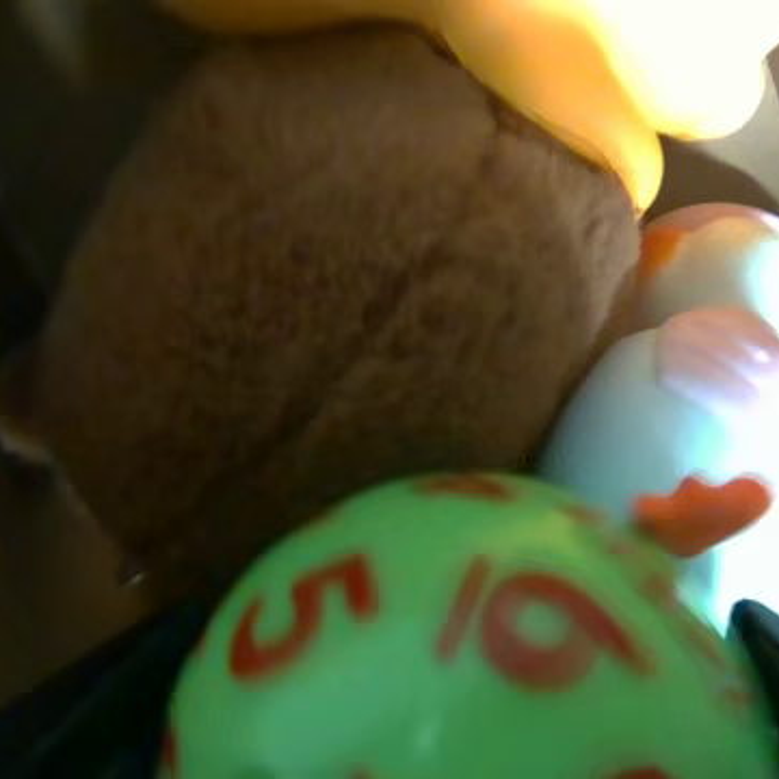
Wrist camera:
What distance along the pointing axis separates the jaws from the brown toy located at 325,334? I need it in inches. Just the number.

0.6

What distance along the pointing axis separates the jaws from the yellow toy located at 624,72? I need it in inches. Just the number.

2.1

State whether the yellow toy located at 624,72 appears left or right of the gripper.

right

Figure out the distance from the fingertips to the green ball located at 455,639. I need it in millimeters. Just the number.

33

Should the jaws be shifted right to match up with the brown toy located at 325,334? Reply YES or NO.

NO

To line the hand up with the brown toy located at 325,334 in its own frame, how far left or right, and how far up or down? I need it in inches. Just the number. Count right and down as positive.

(-0.6, -1.5)

